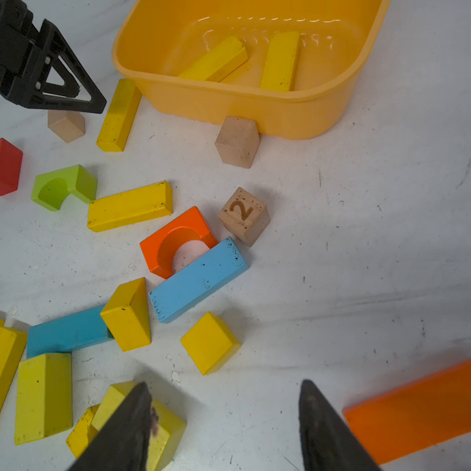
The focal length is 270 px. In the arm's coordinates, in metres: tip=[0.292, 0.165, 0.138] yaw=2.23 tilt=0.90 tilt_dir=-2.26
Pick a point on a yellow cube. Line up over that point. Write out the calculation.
Yellow cube: at (210, 342)
Spot straight below the gripper: (266, 380)
Offset right in the picture ≈ -0.035 m
Offset up in the picture ≈ 0.023 m
Picture right, in the arm's axes = (cos(yaw), sin(yaw)) = (cos(2.23), sin(2.23)) = (-0.612, 0.790)
Picture up, in the arm's axes = (-sin(yaw), cos(yaw)) = (-0.790, -0.612)
Move = offset right × picture right + offset up × picture up = -0.035 × (-0.612, 0.790) + 0.023 × (-0.790, -0.612) = (0.003, -0.042) m
New position = tip + move = (0.292, 0.165) + (0.003, -0.042) = (0.295, 0.123) m
Distance to move = √(0.003² + (-0.042)²) = 0.042 m
Lined up before moving (within 0.02 m)? 0.042 ≥ 0.02, so no
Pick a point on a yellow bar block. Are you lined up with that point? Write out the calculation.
Yellow bar block: at (42, 418)
Spot straight below the gripper: (266, 380)
Offset right in the picture ≈ -0.174 m
Offset up in the picture ≈ -0.028 m
Picture right, in the arm's axes = (cos(yaw), sin(yaw)) = (cos(2.23), sin(2.23)) = (-0.612, 0.790)
Picture up, in the arm's axes = (-sin(yaw), cos(yaw)) = (-0.790, -0.612)
Move = offset right × picture right + offset up × picture up = -0.174 × (-0.612, 0.790) + (-0.028) × (-0.790, -0.612) = (0.129, -0.120) m
New position = tip + move = (0.292, 0.165) + (0.129, -0.120) = (0.421, 0.045) m
Distance to move = √(0.129² + (-0.120)²) = 0.176 m
Lined up (within 0.02 m)? 0.176 ≥ 0.02, so no
